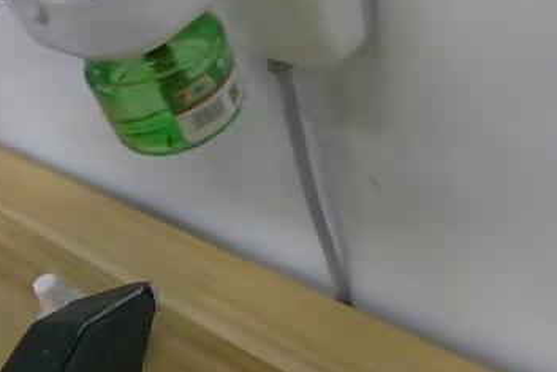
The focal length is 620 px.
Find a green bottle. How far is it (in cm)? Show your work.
Pixel: (168, 100)
Opposite edges: (108, 119), (233, 66)
Span in pixels = sqrt((233 - 108)**2 + (119 - 66)**2) = 136 px
Physical span ~ 3.9 cm
Depth = focal length * physical span / span in pixels = 620 * 3.9 / 136 = 17.8 cm
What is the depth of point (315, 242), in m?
0.380
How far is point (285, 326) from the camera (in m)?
0.354
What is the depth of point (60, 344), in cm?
7.4
